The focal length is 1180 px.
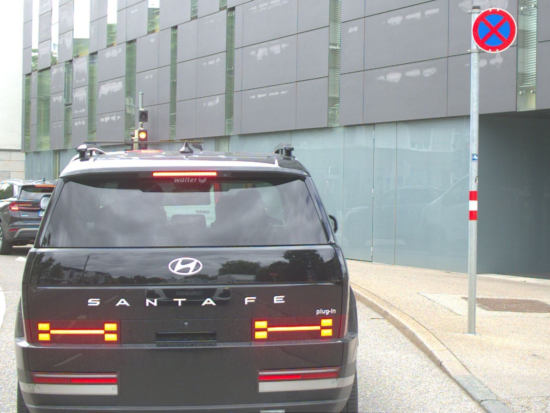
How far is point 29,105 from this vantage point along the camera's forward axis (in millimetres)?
55464

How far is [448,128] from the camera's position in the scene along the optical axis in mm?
21489

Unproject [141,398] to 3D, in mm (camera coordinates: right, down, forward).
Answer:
(-627, 893, 5518)

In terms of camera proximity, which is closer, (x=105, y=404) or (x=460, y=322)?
(x=105, y=404)

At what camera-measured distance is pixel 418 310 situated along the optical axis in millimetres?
13316

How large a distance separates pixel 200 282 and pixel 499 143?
15522 millimetres

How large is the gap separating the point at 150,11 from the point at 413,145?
15516mm

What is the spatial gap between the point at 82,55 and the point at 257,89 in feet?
51.5

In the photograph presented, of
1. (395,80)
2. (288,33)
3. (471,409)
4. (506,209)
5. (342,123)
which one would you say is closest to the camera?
(471,409)

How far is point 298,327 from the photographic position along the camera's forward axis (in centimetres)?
590

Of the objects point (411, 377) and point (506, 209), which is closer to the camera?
point (411, 377)

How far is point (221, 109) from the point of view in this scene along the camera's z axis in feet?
101

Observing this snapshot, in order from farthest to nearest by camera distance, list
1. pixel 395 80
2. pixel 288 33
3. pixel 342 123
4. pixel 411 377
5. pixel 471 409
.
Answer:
pixel 288 33, pixel 342 123, pixel 395 80, pixel 411 377, pixel 471 409

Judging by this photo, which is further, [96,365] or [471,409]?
[471,409]

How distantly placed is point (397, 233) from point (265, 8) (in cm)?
790

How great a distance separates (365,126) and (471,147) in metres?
3.64

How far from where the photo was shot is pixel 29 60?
2182 inches

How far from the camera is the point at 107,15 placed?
40.1m

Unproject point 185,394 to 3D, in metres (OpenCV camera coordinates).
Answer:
(-0.44, 0.92, 5.81)

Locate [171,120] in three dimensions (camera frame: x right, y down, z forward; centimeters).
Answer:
(-302, -251, 3443)

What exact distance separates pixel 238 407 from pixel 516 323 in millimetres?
6998

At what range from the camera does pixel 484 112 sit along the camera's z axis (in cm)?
2023

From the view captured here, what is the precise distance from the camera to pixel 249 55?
29155 millimetres
